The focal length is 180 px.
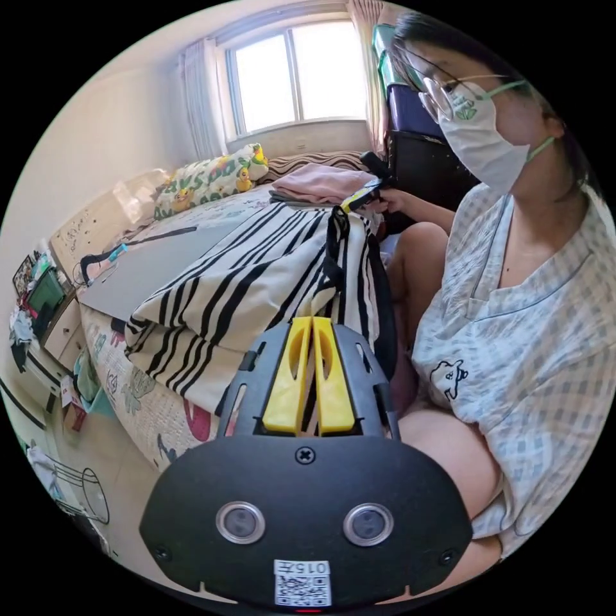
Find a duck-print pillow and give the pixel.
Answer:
(205, 176)

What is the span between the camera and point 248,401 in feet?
0.220

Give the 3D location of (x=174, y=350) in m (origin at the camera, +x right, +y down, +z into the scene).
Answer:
(-0.244, 0.066, 0.263)

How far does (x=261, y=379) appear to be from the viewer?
0.077 m

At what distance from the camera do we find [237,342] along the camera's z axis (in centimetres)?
25.0

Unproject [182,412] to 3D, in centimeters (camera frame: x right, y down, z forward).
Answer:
(-18.9, 14.6, 20.1)

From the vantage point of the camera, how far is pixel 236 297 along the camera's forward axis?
25.8 centimetres

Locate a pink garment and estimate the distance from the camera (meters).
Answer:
(321, 179), 0.752 meters

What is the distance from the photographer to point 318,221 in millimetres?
532

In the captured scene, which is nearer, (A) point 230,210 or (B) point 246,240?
(B) point 246,240

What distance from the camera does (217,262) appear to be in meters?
0.389

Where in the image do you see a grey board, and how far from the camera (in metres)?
(154,269), 0.519 metres

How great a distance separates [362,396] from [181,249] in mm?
812

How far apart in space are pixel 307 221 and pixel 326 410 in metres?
0.599

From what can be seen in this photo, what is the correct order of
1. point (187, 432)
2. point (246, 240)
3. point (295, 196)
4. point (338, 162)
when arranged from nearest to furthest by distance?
point (187, 432), point (246, 240), point (295, 196), point (338, 162)

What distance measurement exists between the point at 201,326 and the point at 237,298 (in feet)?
0.254

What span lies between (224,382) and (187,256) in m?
0.540

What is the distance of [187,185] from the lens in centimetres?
133.3

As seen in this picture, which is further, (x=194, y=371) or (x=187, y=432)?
(x=194, y=371)

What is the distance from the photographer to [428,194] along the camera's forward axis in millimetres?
983
